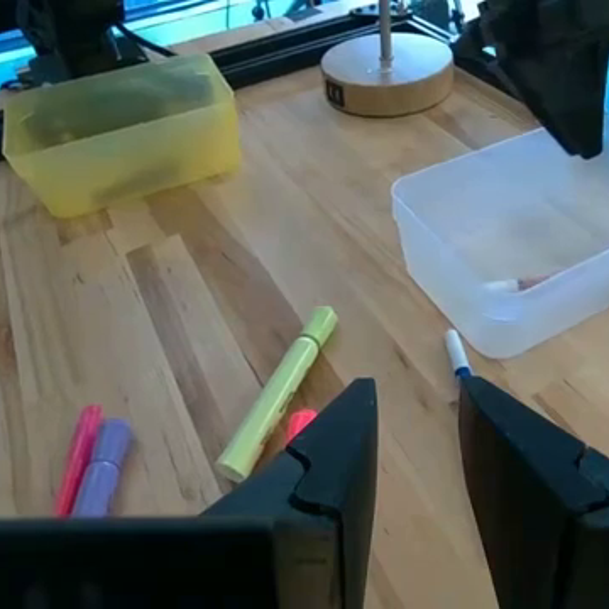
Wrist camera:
(1) Suppose something hits the red marker near <92, 415> on the side next to the green marker near <242, 454>. Does the red marker near <92, 415> move left or right in the image?
Solution: left
(2) If a divider is placed between the green marker near <242, 454> and the red marker near <92, 415>, on which side of it in the image does the red marker near <92, 415> end up, right or left?
Solution: left
(3) If the camera swivels sideways, in which direction, left or right, does the yellow bin near <120, 134> get centred before it is lost?
Solution: left
